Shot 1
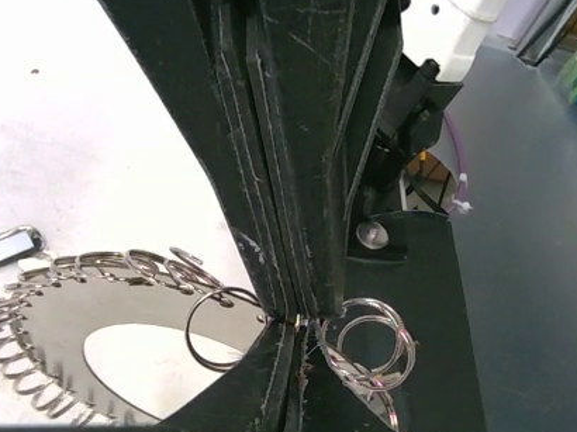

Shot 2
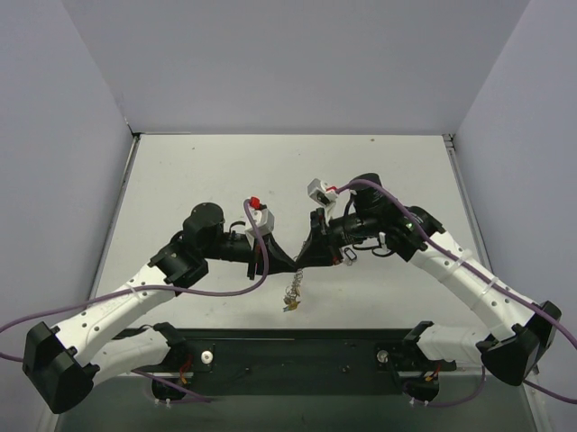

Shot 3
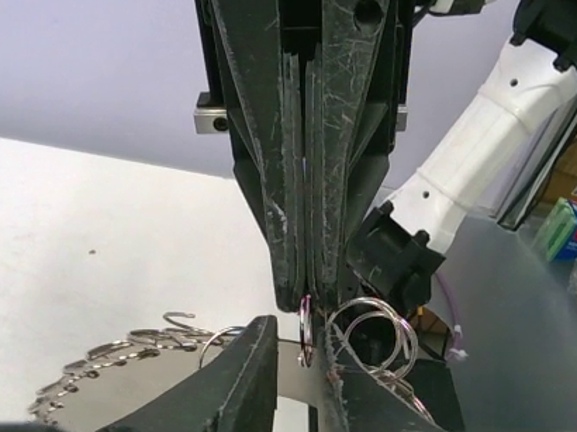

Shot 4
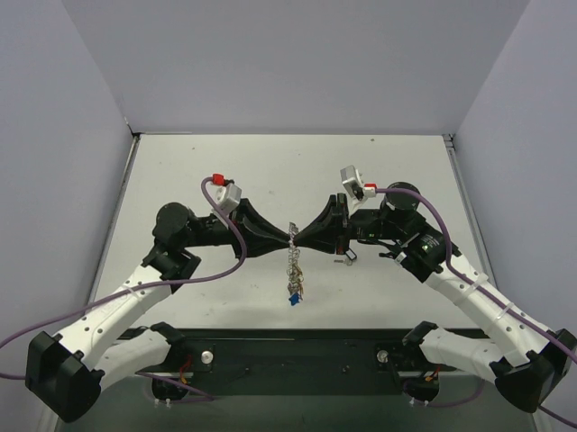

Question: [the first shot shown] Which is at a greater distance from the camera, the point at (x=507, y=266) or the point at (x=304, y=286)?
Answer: The point at (x=507, y=266).

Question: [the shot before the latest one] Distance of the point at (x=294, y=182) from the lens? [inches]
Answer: Roughly 5.9 in.

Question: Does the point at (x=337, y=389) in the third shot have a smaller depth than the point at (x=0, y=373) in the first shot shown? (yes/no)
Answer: Yes.

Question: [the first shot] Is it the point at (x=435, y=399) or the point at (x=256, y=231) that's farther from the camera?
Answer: The point at (x=435, y=399).

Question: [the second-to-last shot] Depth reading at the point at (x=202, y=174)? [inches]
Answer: Roughly 30.8 in.

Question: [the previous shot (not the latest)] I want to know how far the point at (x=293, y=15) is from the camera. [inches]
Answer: Roughly 6.4 in.

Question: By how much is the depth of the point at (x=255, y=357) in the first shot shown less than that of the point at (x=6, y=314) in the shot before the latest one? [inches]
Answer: 16.5 in.

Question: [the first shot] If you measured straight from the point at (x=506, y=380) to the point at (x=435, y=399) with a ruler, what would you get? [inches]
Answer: Roughly 2.8 in.

